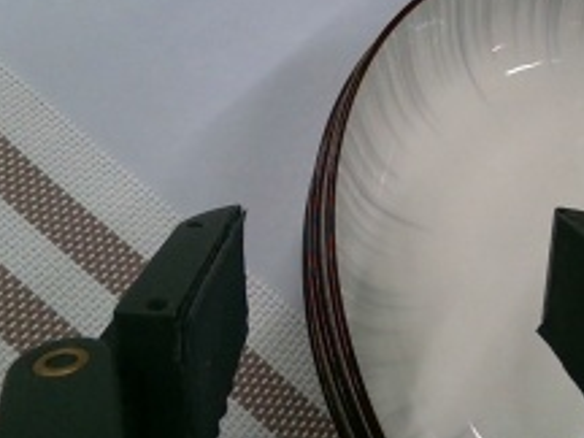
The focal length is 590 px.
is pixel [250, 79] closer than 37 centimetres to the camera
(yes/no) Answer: yes
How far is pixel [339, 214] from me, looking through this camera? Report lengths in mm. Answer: 126 millimetres
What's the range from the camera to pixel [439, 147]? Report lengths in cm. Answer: 15.4 centimetres
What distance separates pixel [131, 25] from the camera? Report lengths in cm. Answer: 17.7 centimetres
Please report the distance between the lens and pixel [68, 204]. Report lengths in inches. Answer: 5.9 inches
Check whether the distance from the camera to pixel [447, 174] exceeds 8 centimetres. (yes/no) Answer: yes
